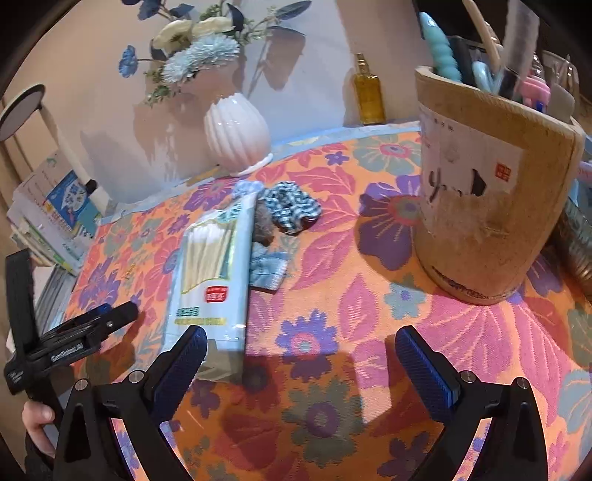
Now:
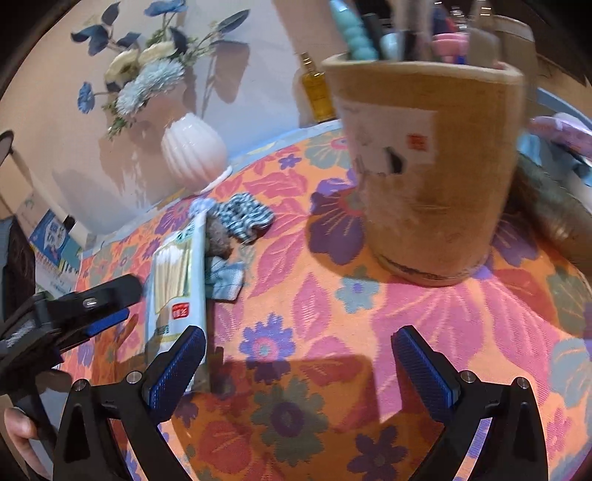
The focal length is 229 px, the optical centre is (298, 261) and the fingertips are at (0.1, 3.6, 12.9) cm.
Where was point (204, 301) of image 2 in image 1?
[247, 288]
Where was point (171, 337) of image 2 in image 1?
[199, 320]
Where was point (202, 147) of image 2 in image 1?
[247, 129]
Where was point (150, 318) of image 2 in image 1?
[174, 297]
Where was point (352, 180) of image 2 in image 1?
[402, 189]
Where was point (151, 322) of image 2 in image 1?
[175, 301]
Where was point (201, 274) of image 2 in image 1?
[246, 258]
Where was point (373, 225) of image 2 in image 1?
[433, 237]
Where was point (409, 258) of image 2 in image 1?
[460, 273]
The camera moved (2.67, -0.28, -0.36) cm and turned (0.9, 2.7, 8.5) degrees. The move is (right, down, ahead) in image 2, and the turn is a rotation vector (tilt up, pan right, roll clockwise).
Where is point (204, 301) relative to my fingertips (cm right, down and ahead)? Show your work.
In image 1: (247, 288)
Lens distortion: too large to triangulate
Depth ≈ 14.5 cm
Right of the camera ≈ -6.4 cm
Down from the camera ≈ 2.7 cm
From the fingertips = (right, down, depth) − fingertips = (-6.4, 2.7, 14.5) − (0.1, 3.6, 12.9) = (-6.5, -0.9, 1.6) cm
Between the fingers? no
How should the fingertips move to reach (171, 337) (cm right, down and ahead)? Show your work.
In image 1: (199, 320)
Lens distortion: too large to triangulate
Depth ≈ 14.5 cm
Right of the camera ≈ -9.5 cm
Down from the camera ≈ 5.6 cm
From the fingertips = (right, down, depth) − fingertips = (-9.5, 5.6, 14.5) − (0.1, 3.6, 12.9) = (-9.6, 2.0, 1.6) cm
Between the fingers? no
